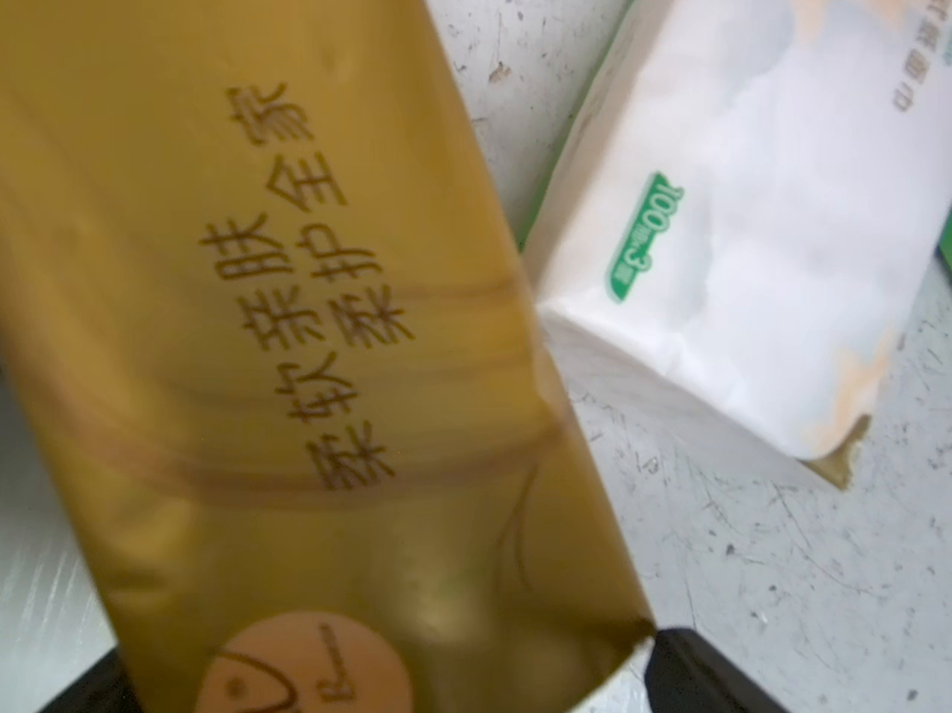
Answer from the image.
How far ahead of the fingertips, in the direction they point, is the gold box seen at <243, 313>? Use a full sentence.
In the pointing direction, the distance still to close between the jaws and the gold box seen at <243, 313> is 6 mm.

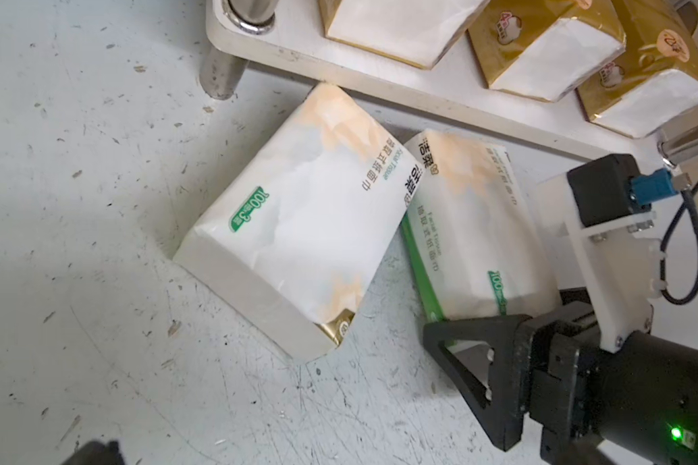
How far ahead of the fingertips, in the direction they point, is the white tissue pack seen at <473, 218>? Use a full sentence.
In the pointing direction, the distance still to close between the jaws and the white tissue pack seen at <473, 218> is 198 mm.

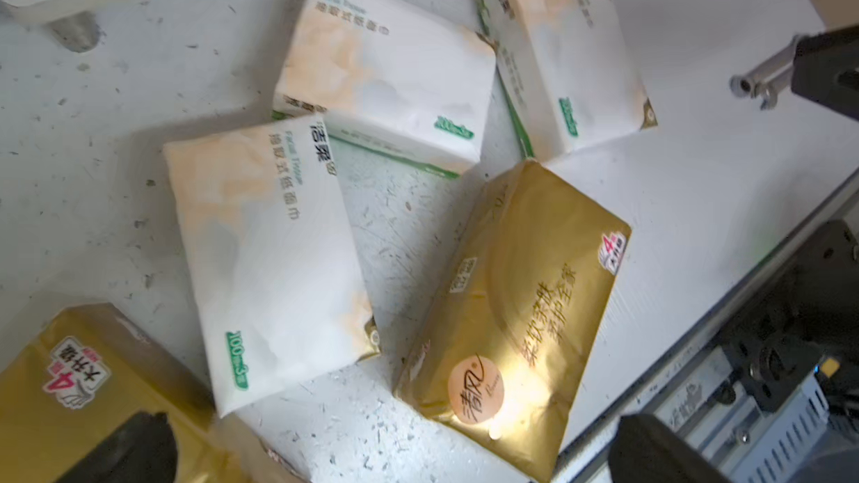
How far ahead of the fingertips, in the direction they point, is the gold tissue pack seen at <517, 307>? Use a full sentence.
In the pointing direction, the distance still to close between the jaws and the gold tissue pack seen at <517, 307> is 137 mm.

